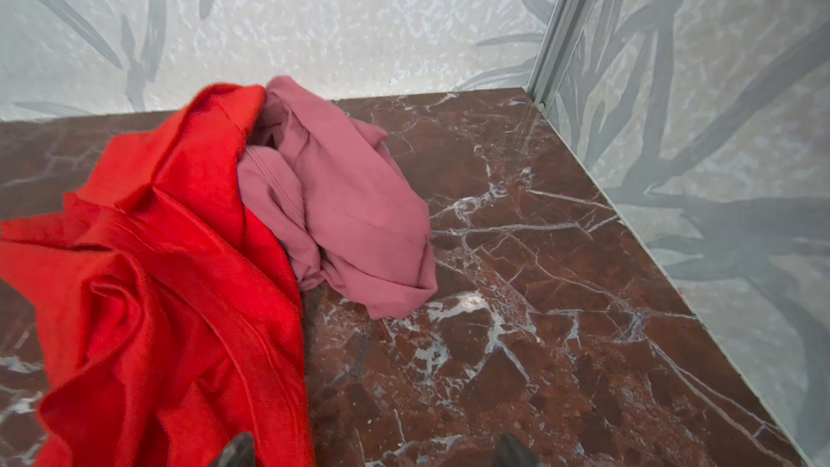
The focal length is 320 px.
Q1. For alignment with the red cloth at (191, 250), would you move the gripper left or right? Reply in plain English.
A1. To reach the red cloth at (191, 250), the hand has to go left.

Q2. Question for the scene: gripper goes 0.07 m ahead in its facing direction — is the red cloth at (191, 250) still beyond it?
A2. Yes.

